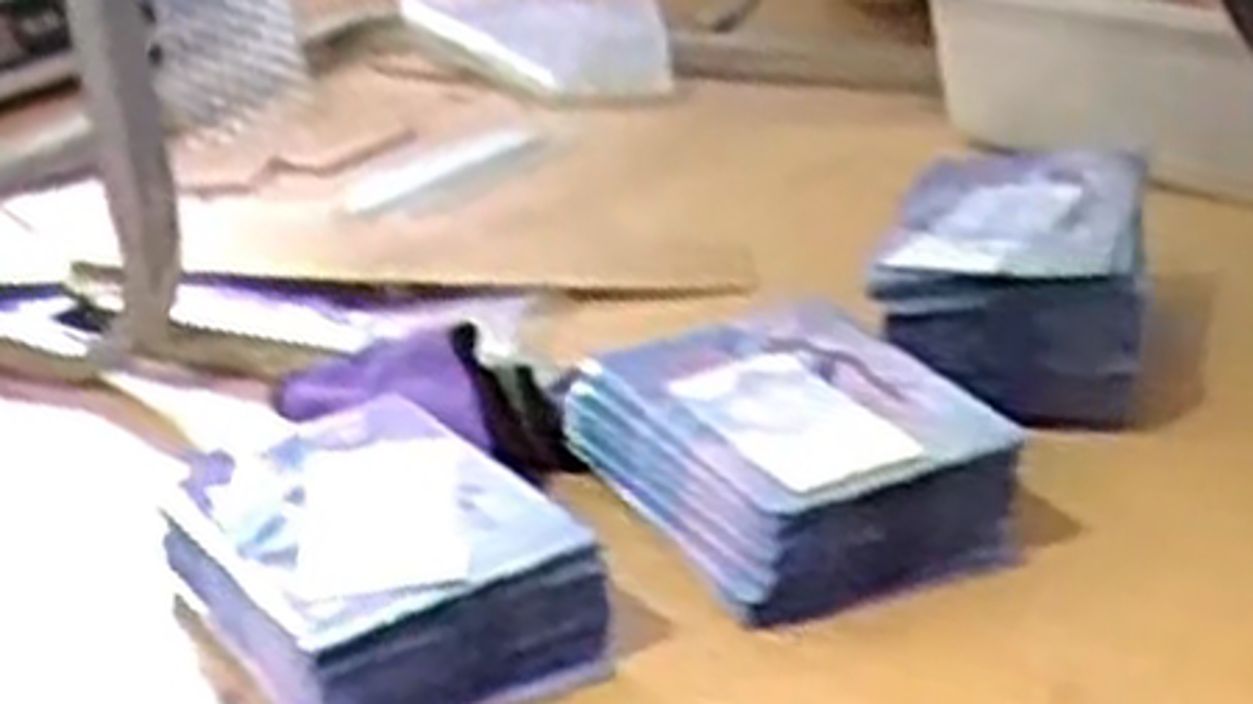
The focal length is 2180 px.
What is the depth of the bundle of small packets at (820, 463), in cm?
92.9
